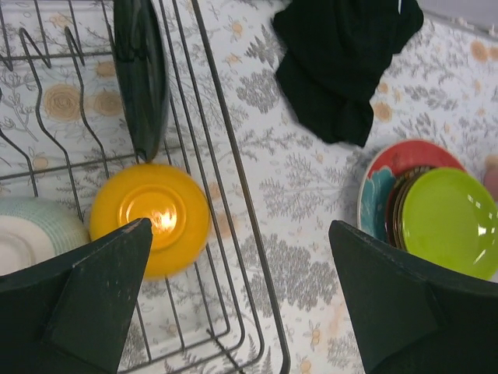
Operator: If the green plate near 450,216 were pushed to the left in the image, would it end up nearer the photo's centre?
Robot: yes
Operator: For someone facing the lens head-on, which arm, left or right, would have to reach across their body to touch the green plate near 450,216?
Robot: right
